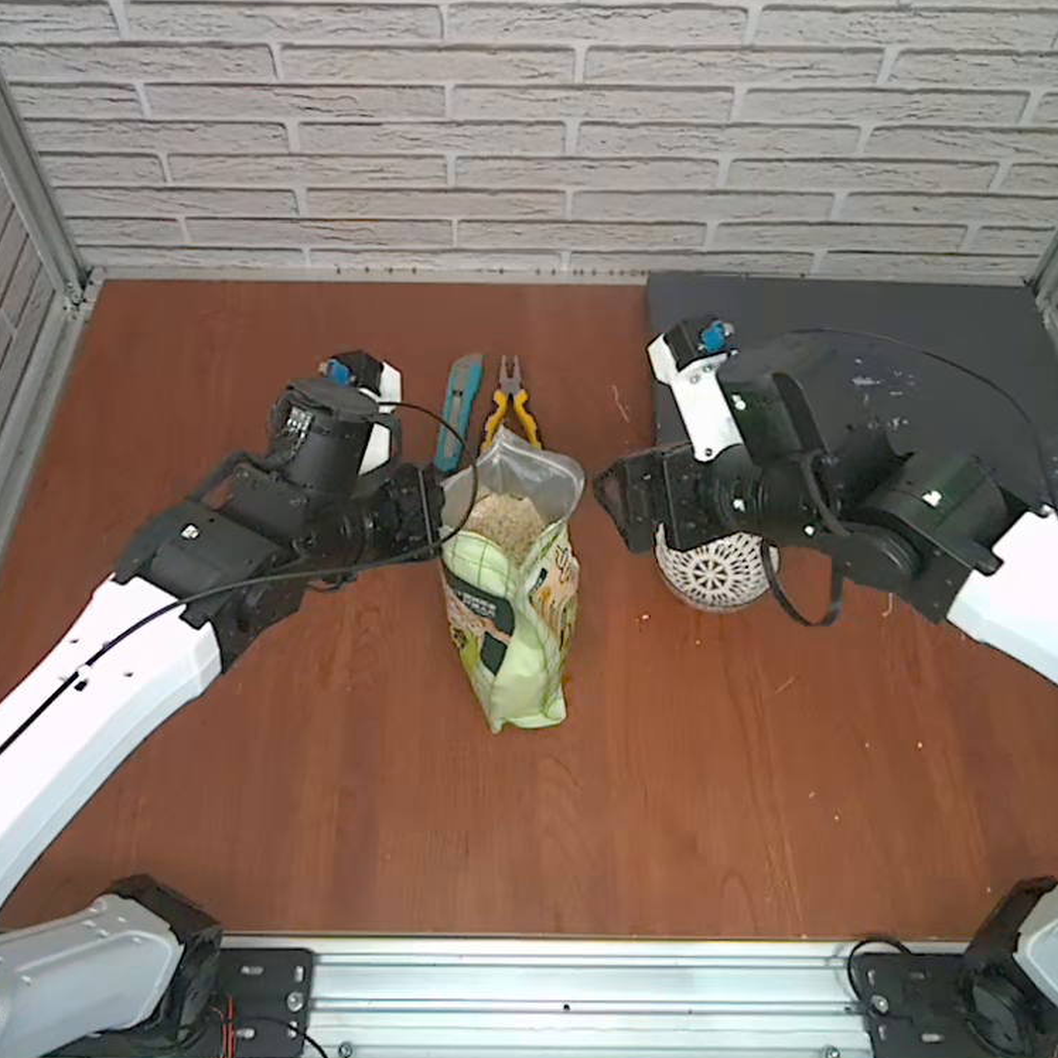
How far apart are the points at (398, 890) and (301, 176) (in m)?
0.739
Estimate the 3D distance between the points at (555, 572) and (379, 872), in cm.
27.7
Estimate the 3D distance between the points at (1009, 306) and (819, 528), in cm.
85.8
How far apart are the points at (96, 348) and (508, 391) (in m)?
0.477
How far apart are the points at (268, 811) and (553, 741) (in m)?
0.245
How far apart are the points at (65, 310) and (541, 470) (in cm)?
73.0
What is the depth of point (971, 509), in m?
0.513
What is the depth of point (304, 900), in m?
0.808
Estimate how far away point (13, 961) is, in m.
0.523
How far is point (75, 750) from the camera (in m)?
0.461
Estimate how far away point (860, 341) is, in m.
1.121
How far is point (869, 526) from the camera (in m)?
0.530
